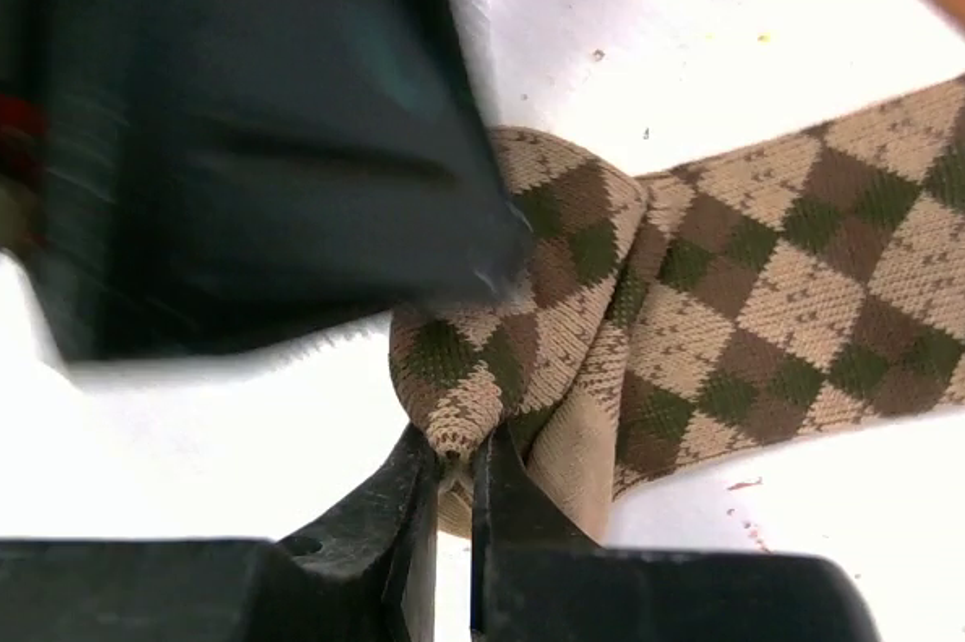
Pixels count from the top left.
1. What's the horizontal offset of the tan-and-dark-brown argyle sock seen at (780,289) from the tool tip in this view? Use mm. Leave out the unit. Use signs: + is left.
-79
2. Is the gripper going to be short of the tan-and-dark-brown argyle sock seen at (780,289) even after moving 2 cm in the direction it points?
Yes.
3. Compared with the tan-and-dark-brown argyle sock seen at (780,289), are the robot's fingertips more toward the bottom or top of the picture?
Bottom.
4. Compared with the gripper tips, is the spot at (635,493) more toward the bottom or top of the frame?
Bottom.
